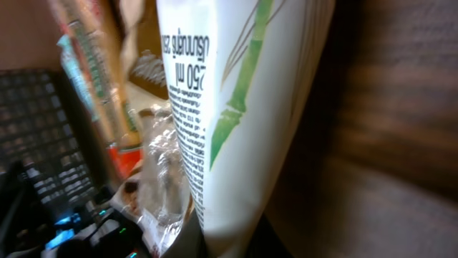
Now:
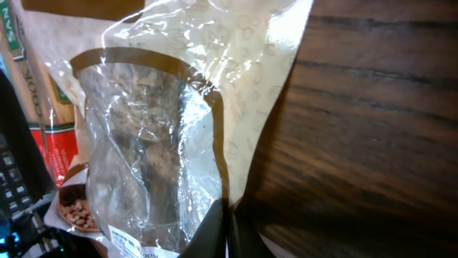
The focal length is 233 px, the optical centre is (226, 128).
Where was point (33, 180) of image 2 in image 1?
[92, 174]
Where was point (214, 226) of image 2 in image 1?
on the gripper
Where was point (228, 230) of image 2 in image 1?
on the gripper
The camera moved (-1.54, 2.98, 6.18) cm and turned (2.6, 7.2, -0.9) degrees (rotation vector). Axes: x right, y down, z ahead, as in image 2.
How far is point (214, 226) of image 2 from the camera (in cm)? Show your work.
In image 1: it moves with the camera, so can't triangulate
Depth by eye: about 7.0 cm
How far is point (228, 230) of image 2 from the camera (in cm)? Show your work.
In image 1: it moves with the camera, so can't triangulate
Depth by eye: about 8.1 cm
